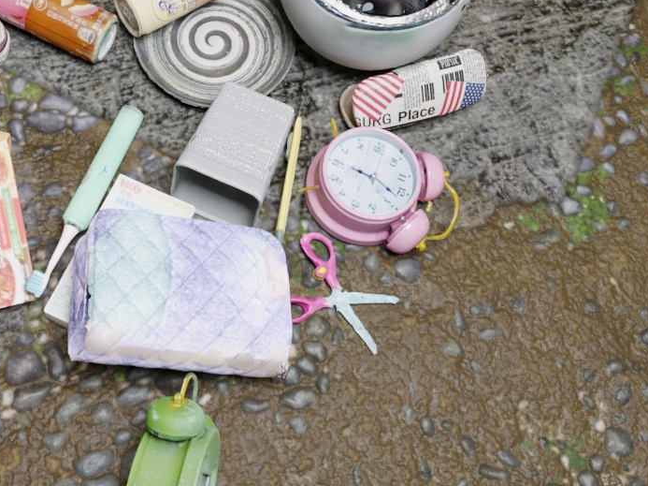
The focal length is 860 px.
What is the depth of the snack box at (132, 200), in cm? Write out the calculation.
Edge pixels: (144, 184), (65, 327)
Actual span ~ 15.7 cm
Apparent span = sqrt((144 - 65)**2 + (327 - 184)**2) = 163 px
Distance = focal length * actual span / apparent span = 860 * 15.7 / 163 = 82.8 cm
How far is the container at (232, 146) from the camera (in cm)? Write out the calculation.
Edge pixels: (258, 93), (204, 218)
Actual span ~ 13.6 cm
Apparent span = sqrt((258 - 204)**2 + (218 - 93)**2) = 136 px
Distance = focal length * actual span / apparent span = 860 * 13.6 / 136 = 86.0 cm
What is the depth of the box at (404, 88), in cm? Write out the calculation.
Edge pixels: (340, 112), (486, 72)
Actual span ~ 16.2 cm
Apparent span = sqrt((486 - 340)**2 + (112 - 72)**2) = 151 px
Distance = focal length * actual span / apparent span = 860 * 16.2 / 151 = 92.3 cm
